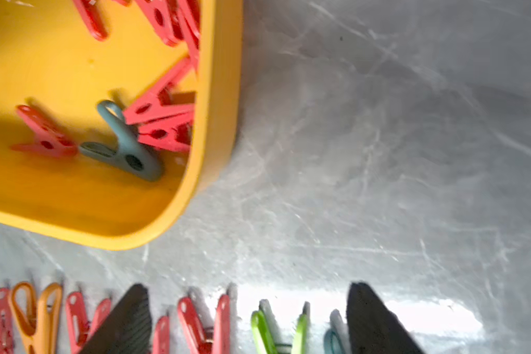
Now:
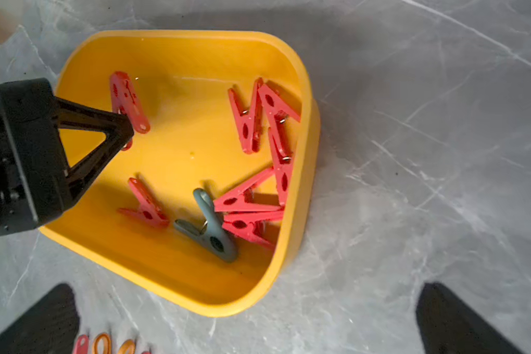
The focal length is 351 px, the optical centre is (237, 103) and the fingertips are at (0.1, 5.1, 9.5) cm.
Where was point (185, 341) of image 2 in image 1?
[117, 272]
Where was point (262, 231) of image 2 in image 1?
[187, 136]
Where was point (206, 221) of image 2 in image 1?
[118, 138]
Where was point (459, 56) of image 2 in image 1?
out of view
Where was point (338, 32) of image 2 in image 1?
out of view
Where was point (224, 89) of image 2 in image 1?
out of view
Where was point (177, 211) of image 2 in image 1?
[86, 133]
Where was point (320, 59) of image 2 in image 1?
out of view
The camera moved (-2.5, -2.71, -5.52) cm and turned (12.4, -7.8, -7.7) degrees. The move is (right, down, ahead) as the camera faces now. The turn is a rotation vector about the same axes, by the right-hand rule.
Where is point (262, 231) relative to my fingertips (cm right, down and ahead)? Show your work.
Match in image 1: (187, 136)
Lens distortion: small
Corrected for the turn = (187, 136) rotated by (-12.4, 7.8, 7.7) degrees = (225, 210)
Disparity in x = 225 - 262 = -37 px
Pixels from centre = 225 - 237 = -12 px
Depth = (focal length * move right - pixels from centre * move ahead) / disparity = (351 * (-2.5) - (-12) * (-5.52)) / (-37) = (-877.5 - 66.24) / (-37) = -943.74 / (-37) = 25.5 cm
Right of the camera ≈ 1.8 cm
Down from the camera ≈ 8.7 cm
Offset = (right, down, depth) - fingertips = (1.8, 8.7, 25.5) - (0.1, 5.1, 9.5) = (1.7, 3.6, 16.0) cm
Between the fingers? no
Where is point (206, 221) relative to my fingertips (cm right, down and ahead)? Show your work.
Match in image 1: (118, 138)
Lens distortion: small
Corrected for the turn = (118, 138) rotated by (-12.4, 7.8, 7.7) degrees = (157, 201)
Disparity in x = 157 - 206 = -49 px
Pixels from centre = 157 - 237 = -80 px
Depth = (focal length * move right - pixels from centre * move ahead) / disparity = (351 * (-2.5) - (-80) * (-5.52)) / (-49) = (-877.5 - 441.6) / (-49) = -1319.1 / (-49) = 26.9 cm
Right of the camera ≈ -2.4 cm
Down from the camera ≈ 8.5 cm
Offset = (right, down, depth) - fingertips = (-2.4, 8.5, 26.9) - (0.1, 5.1, 9.5) = (-2.5, 3.4, 17.4) cm
Between the fingers? no
